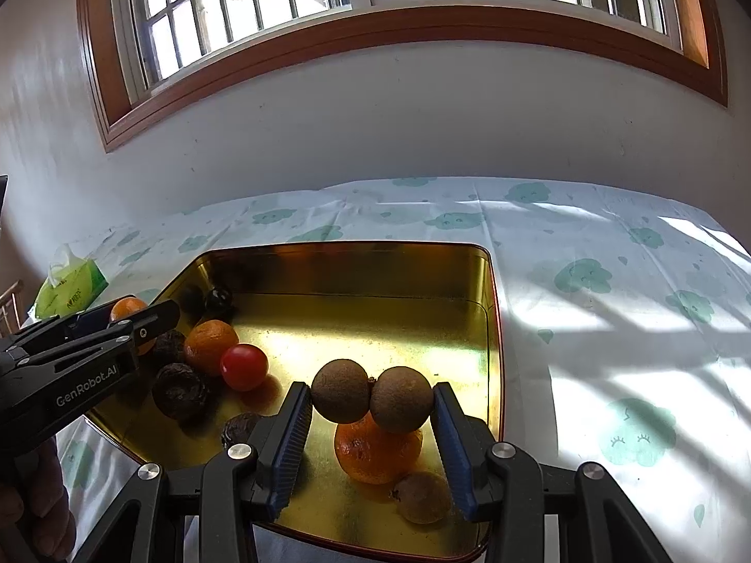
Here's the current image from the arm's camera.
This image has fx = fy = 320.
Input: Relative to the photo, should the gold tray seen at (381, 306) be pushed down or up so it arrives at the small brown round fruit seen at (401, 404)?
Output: Down
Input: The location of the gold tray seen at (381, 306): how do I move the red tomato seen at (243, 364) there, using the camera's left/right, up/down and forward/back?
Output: Right 8.4 cm, up 3.5 cm, forward 5.4 cm
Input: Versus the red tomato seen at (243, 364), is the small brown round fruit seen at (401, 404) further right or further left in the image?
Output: Right
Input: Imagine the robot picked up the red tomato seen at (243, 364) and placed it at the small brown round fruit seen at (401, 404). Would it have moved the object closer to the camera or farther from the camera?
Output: Closer
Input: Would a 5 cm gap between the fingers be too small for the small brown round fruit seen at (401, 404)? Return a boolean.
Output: False
